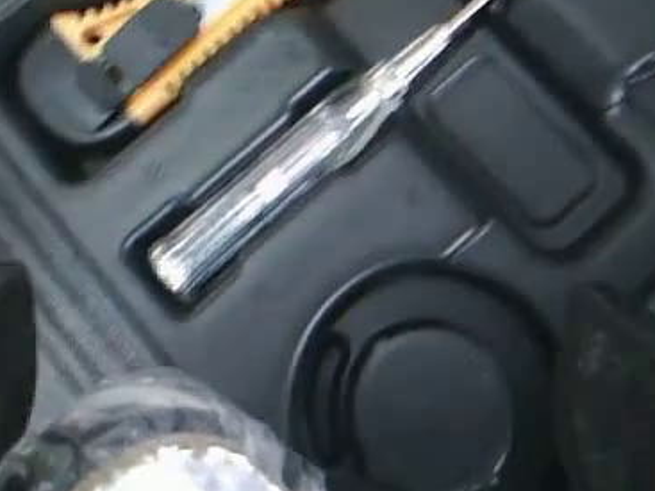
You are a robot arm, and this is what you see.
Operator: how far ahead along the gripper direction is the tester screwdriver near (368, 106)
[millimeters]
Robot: The forward distance from the fingertips along the tool axis to the tester screwdriver near (368, 106) is 98mm.
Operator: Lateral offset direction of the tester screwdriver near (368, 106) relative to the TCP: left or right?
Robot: To bring the tool in line with the tester screwdriver near (368, 106), nudge it right.
